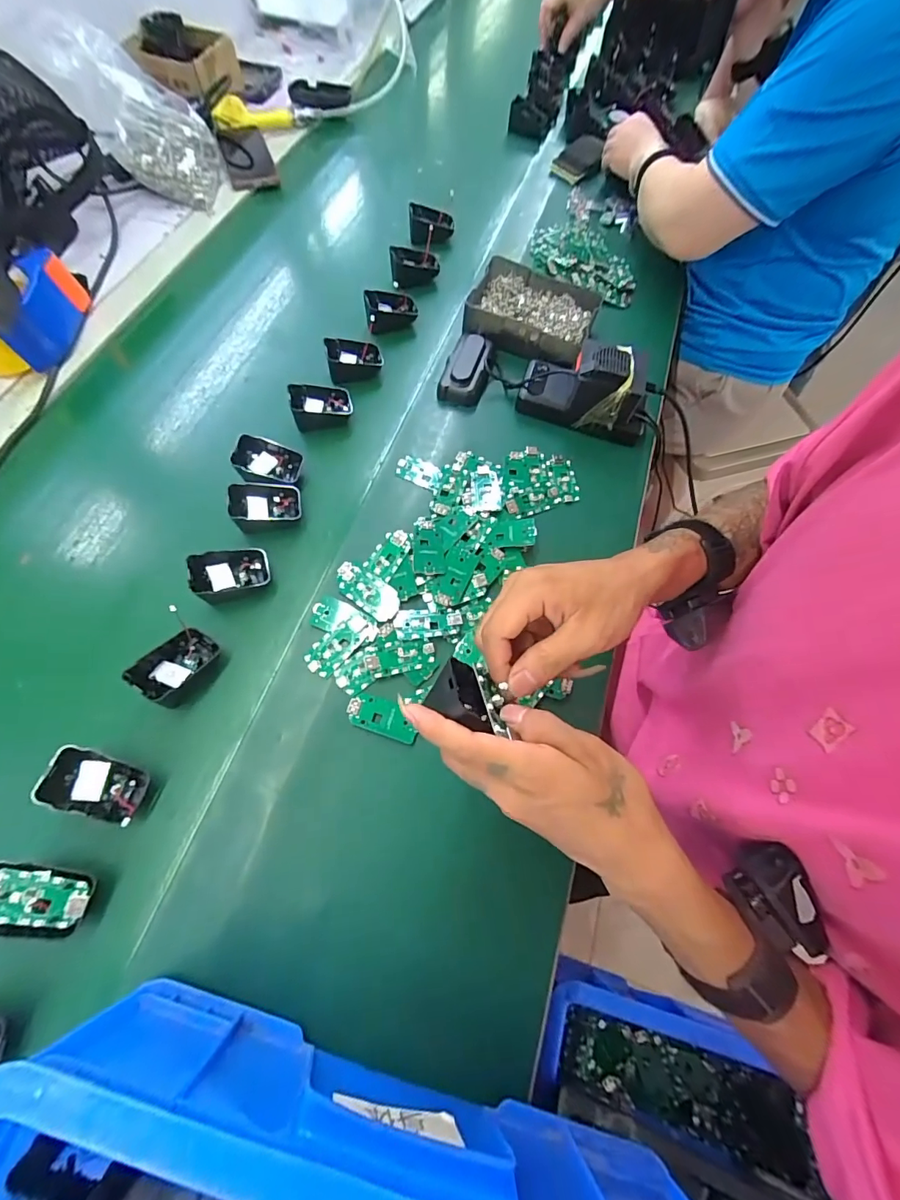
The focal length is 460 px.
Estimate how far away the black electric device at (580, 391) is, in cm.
54.3
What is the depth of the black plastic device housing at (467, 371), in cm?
57.8
